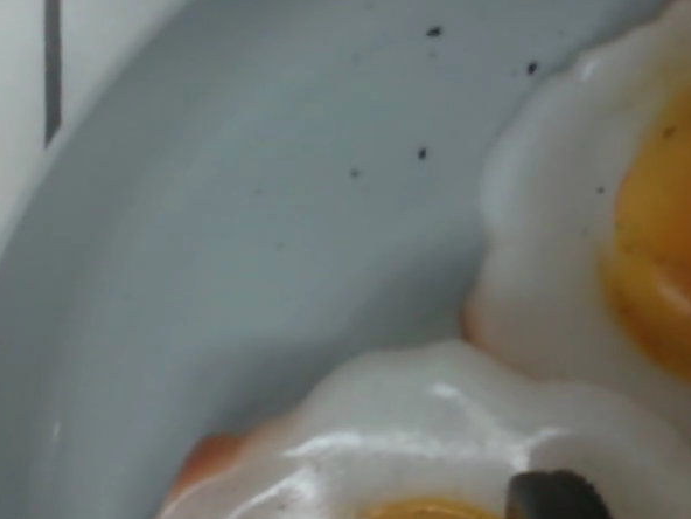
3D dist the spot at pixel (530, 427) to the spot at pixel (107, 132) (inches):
2.5
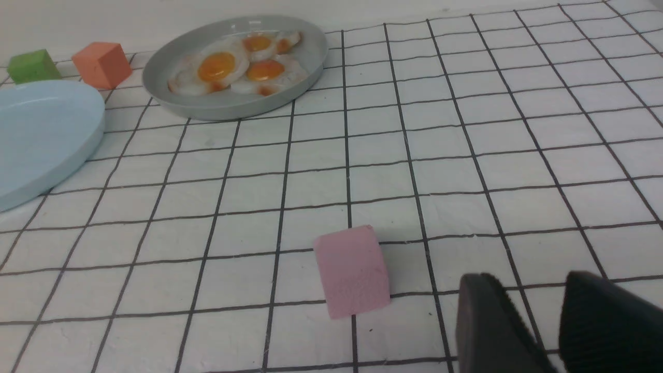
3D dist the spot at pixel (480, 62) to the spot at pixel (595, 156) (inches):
6.2
